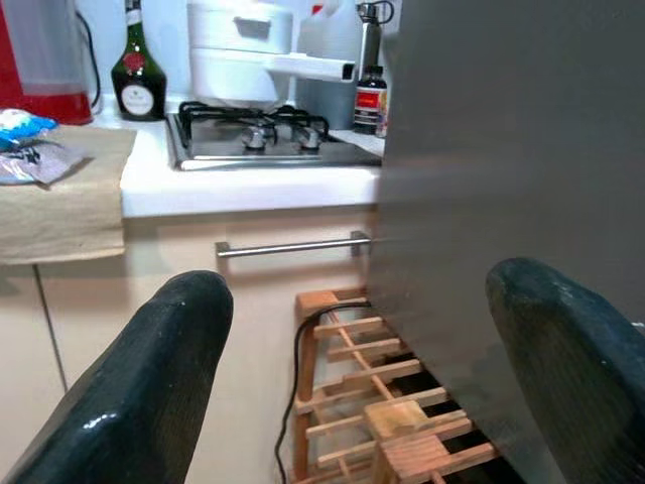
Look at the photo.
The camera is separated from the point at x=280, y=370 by 23.4 inches.
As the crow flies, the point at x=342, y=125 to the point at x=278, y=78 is 7.5 inches.
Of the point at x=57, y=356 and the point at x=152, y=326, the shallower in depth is the point at x=152, y=326.
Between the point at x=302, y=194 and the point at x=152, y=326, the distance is 16.6 inches.
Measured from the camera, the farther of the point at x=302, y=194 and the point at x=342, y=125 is the point at x=342, y=125.
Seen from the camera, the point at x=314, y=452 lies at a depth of 25.3 inches.
